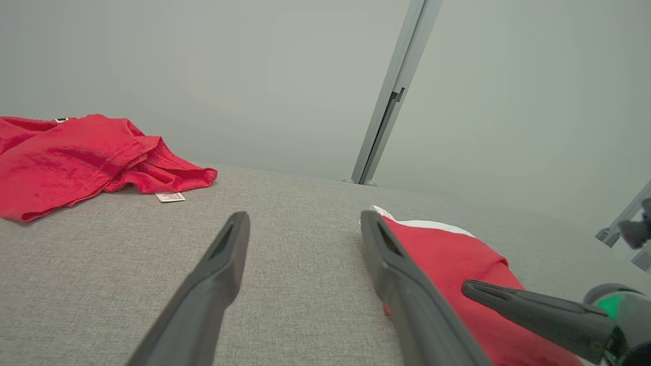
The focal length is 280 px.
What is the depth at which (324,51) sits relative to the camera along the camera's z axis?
0.637 meters

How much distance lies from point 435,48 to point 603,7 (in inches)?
16.78

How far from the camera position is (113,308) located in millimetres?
184

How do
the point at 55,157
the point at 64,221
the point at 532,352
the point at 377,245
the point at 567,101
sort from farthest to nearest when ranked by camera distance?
1. the point at 567,101
2. the point at 55,157
3. the point at 64,221
4. the point at 532,352
5. the point at 377,245

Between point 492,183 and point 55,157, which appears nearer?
point 55,157

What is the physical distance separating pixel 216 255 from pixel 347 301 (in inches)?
7.27

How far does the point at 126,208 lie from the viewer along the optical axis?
279 mm

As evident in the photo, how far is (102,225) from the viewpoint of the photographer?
0.817 feet

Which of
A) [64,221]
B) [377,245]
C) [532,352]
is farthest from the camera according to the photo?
[64,221]

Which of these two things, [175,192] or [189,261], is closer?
[189,261]

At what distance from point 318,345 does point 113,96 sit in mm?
694

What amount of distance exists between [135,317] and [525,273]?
41.5cm

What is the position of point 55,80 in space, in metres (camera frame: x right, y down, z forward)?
(-0.580, -0.222, 0.569)

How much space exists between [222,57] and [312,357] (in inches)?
24.19

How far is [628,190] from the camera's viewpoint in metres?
0.986

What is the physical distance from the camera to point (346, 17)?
24.16 inches

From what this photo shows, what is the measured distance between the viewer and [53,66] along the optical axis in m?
0.557

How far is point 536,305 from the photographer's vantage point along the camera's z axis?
0.181 m

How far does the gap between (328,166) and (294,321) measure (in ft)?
1.930

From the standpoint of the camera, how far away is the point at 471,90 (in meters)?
0.741

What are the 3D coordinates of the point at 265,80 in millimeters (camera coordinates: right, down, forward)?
(-135, -232, 647)

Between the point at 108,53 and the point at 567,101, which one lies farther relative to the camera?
the point at 567,101

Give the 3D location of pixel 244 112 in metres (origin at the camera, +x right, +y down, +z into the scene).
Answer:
(-0.192, -0.167, 0.672)
